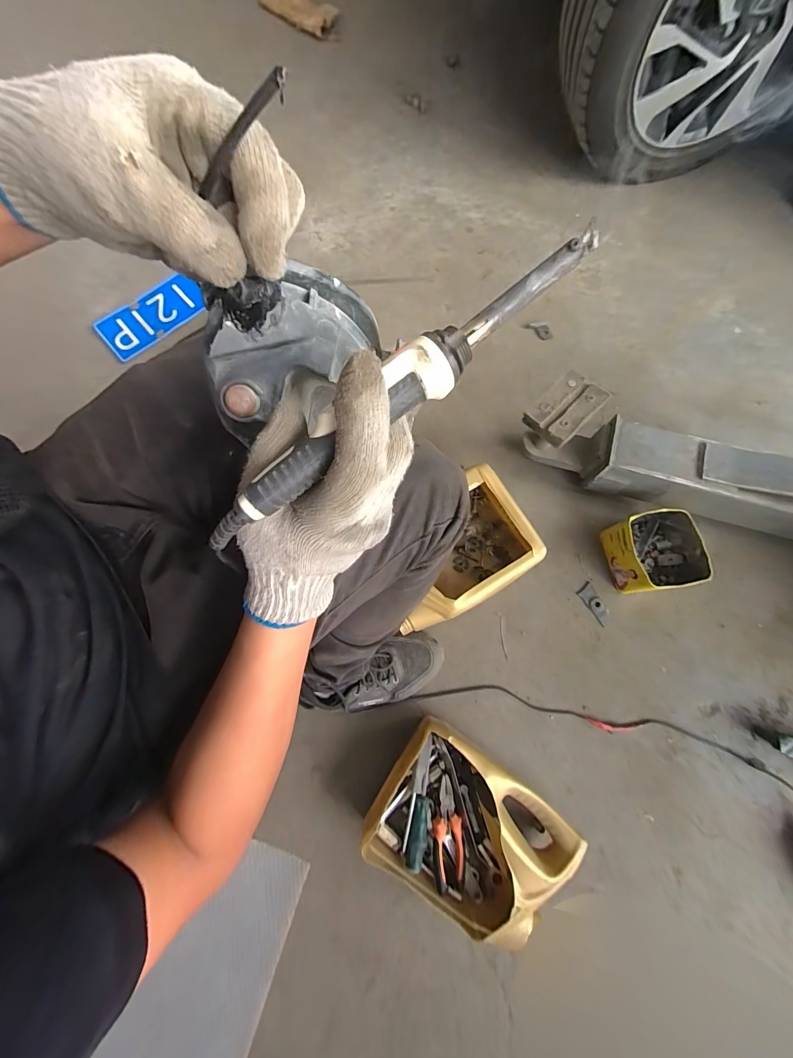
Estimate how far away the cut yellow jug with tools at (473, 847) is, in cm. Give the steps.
Edge pixels: (389, 771), (557, 892)
True size ≈ 31.7 cm
Size in the image = sqrt((557 - 389)^2 + (892 - 771)^2) = 207 px
Focal length ≈ 380 px
Distance = focal length * true size / size in the image = 380 * 31.7 / 207 = 58.2 cm
